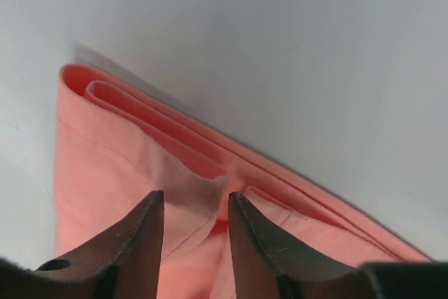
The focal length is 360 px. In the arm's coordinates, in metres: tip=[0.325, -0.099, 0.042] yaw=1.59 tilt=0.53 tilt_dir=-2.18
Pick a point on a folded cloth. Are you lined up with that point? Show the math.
Folded cloth: at (113, 163)
Going straight down, the gripper lands at: (209, 176)
Offset right in the picture ≈ -0.046 m
Offset up in the picture ≈ -0.002 m
Picture right, in the arm's axes = (cos(yaw), sin(yaw)) = (cos(1.59), sin(1.59)) = (-0.019, 1.000)
Picture up, in the arm's axes = (-sin(yaw), cos(yaw)) = (-1.000, -0.019)
Move = offset right × picture right + offset up × picture up = -0.046 × (-0.019, 1.000) + (-0.002) × (-1.000, -0.019) = (0.003, -0.046) m
New position = tip + move = (0.325, -0.099) + (0.003, -0.046) = (0.328, -0.145) m
Length of the move = √(0.003² + (-0.046)²) = 0.046 m
Lined up (within 0.02 m)? 0.046 ≥ 0.02, so no
